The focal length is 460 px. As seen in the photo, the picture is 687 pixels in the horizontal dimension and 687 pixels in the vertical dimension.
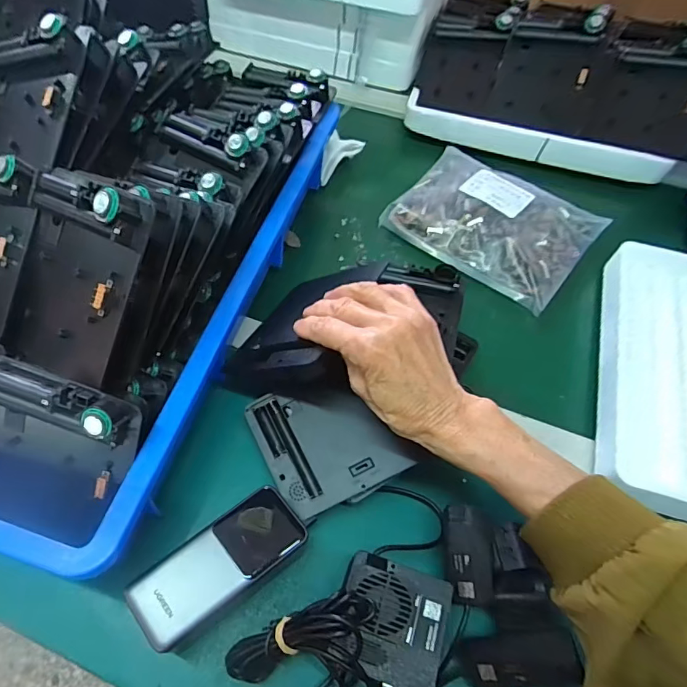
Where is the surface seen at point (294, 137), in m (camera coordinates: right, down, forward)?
(-0.055, -0.197, 0.499)

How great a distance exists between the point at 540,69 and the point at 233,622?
716 mm

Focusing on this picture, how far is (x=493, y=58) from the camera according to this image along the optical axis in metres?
0.69

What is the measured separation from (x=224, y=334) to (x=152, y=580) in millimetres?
193

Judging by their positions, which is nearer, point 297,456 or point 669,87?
point 297,456

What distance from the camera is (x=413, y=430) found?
31.2cm

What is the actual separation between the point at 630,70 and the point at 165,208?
2.116 feet

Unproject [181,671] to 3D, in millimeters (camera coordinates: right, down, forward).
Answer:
(-119, 241, 293)

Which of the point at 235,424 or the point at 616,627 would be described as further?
the point at 235,424

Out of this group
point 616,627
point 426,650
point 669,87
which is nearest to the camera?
point 616,627

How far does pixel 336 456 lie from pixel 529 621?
0.18 meters

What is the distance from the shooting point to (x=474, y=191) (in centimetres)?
58.0

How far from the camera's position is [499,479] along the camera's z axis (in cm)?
28.7

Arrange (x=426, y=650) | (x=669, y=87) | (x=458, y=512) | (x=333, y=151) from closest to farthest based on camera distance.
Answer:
(x=426, y=650) → (x=458, y=512) → (x=333, y=151) → (x=669, y=87)

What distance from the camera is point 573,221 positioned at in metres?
0.63

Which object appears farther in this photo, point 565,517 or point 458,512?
point 458,512

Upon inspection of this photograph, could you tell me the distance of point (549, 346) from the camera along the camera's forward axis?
59.0cm

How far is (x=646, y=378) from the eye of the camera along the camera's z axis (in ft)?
1.54

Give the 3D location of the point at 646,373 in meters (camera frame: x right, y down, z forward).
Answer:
(0.275, 0.036, 0.474)

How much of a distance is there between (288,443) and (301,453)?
0.050ft

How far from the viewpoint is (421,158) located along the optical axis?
71.1 centimetres

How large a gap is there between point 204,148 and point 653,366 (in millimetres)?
456

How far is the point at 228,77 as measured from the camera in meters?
0.59
